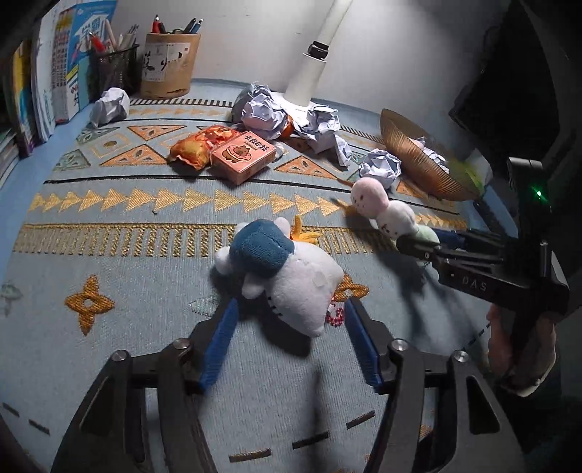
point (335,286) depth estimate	14.5 centimeters
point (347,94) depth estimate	42.0 centimeters
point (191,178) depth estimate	19.4 centimeters
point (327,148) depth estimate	29.2 centimeters
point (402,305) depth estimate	19.0 centimeters
